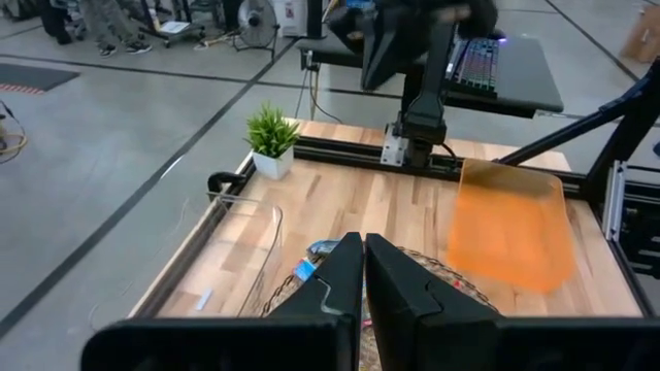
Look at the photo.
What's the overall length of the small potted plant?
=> about 14.4 centimeters
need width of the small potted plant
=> about 9.4 centimeters
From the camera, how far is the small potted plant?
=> about 68.1 centimeters
